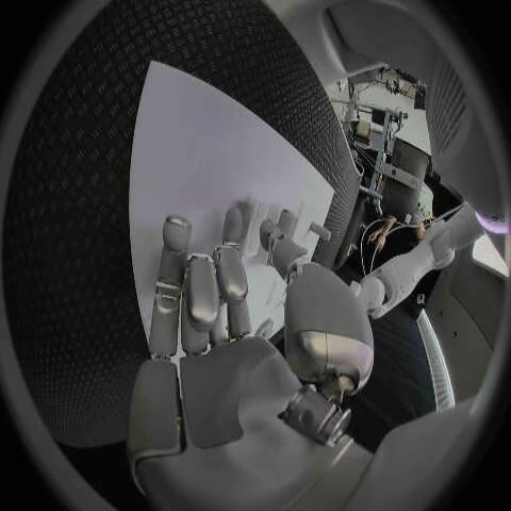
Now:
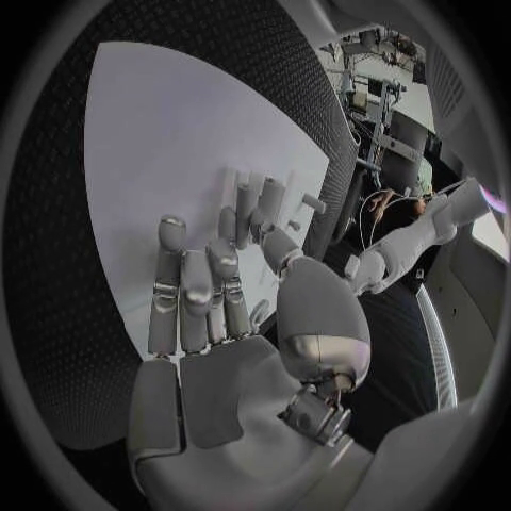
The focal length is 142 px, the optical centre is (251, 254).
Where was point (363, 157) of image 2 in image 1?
[365, 185]
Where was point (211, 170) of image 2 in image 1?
[237, 199]
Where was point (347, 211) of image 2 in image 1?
[349, 237]
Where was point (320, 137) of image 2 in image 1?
[326, 168]
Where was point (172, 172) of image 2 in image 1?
[206, 197]
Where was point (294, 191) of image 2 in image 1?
[302, 220]
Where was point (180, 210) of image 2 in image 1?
[209, 230]
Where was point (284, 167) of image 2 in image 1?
[296, 198]
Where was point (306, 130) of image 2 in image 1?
[315, 165]
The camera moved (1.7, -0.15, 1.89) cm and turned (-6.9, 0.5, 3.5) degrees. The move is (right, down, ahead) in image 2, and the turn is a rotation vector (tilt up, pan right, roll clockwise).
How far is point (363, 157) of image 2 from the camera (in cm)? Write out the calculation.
Match in image 1: (365, 185)
Lens distortion: too large to triangulate
Depth by eye ≈ 90.4 cm
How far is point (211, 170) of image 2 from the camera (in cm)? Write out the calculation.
Match in image 1: (237, 199)
Lens distortion: too large to triangulate
Depth by eye ≈ 11.4 cm
